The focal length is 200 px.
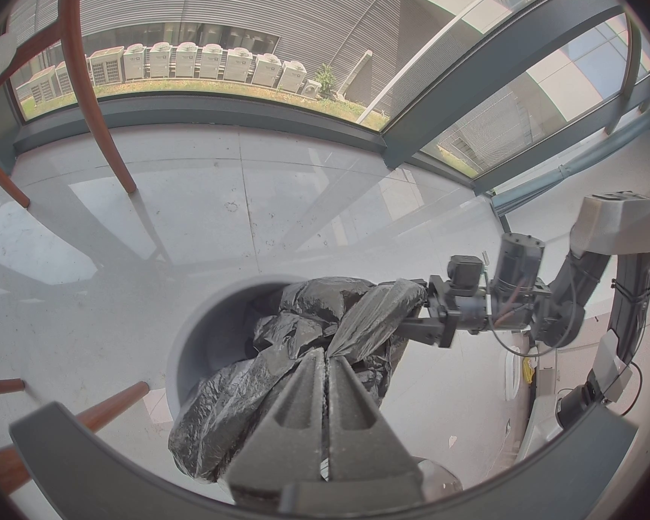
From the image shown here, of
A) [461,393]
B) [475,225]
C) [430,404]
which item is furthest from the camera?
[475,225]

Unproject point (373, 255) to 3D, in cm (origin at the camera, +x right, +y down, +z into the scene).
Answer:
(15.9, -1.4, 62.9)

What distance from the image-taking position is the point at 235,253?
41.4cm

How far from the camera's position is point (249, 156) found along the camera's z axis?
49.2 centimetres

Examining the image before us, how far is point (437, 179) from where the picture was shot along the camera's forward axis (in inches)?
45.66

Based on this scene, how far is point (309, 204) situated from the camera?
55.3cm

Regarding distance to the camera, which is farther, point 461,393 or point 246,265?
point 461,393

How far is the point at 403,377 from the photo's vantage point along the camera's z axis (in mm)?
561

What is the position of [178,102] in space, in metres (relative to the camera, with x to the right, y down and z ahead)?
(-0.399, -0.432, 0.358)

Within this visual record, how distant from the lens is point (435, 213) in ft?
3.216

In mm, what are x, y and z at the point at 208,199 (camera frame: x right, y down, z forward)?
(-276, -143, 409)

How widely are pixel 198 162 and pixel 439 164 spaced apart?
139.6 centimetres

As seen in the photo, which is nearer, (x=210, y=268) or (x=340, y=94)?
(x=210, y=268)

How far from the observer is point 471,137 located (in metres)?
0.942

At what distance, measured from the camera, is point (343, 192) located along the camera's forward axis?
25.08 inches

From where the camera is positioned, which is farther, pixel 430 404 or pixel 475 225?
pixel 475 225

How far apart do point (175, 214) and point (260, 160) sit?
0.921 ft

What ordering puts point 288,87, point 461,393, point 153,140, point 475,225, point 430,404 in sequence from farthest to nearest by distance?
point 475,225 → point 461,393 → point 430,404 → point 288,87 → point 153,140

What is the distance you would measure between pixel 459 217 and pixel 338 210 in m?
1.080

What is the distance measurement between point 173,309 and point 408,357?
681 mm

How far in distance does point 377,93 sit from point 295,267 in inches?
27.87

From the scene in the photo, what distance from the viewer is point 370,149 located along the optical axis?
31.17 inches

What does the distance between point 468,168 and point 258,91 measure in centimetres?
171.5
